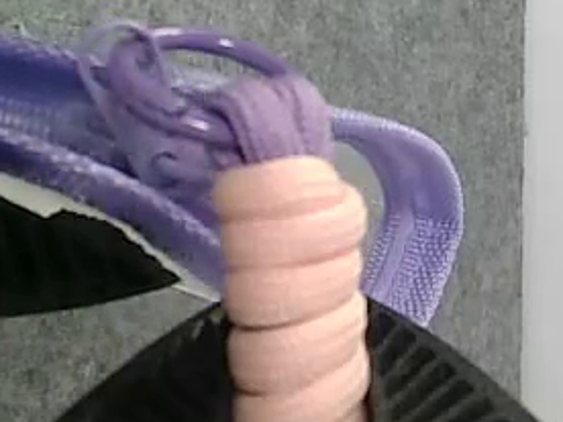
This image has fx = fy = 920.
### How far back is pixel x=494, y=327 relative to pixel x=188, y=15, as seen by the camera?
124 mm

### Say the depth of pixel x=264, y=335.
99 mm

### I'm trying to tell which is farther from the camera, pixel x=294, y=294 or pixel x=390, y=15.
pixel x=390, y=15

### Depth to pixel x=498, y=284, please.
505 mm

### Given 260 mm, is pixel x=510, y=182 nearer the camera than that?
no

